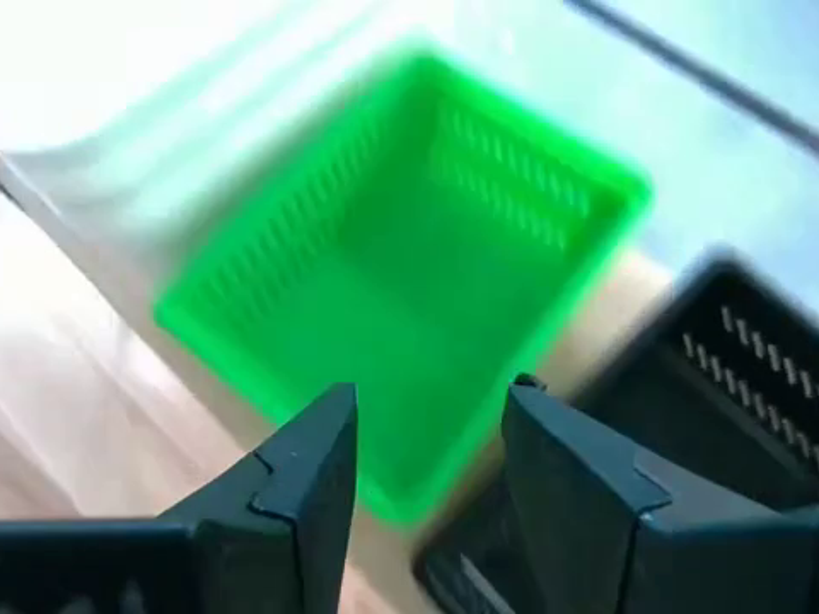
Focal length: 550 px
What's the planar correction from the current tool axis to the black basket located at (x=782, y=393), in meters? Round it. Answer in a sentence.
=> The sideways and vertical offset from the gripper's axis to the black basket located at (x=782, y=393) is 0.14 m to the right and 0.05 m down.
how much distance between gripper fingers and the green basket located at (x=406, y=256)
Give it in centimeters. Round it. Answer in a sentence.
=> The green basket located at (x=406, y=256) is located 16 cm from the end effector's fingertips.
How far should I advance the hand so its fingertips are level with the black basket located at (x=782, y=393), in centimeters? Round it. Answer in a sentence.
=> Counting only the direction the gripper points, the black basket located at (x=782, y=393) is ahead of the jaw tips by 9 cm.
